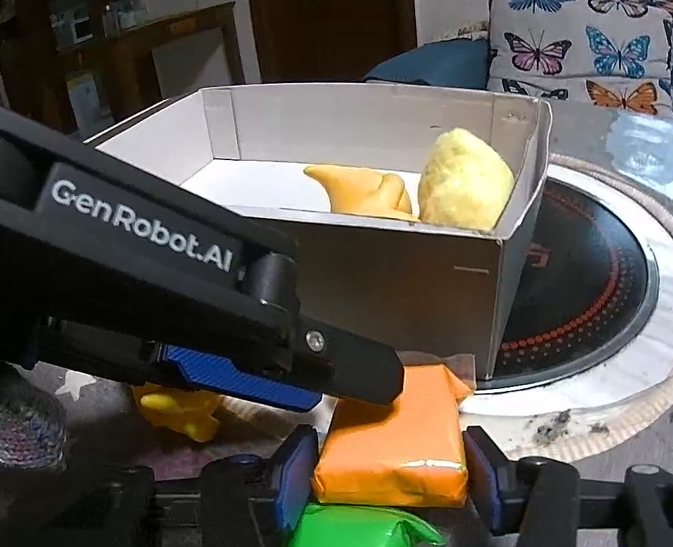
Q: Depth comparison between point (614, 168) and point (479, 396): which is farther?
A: point (614, 168)
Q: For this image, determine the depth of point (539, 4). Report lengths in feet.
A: 4.4
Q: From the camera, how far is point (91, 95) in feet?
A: 11.8
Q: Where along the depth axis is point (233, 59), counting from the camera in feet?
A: 8.1
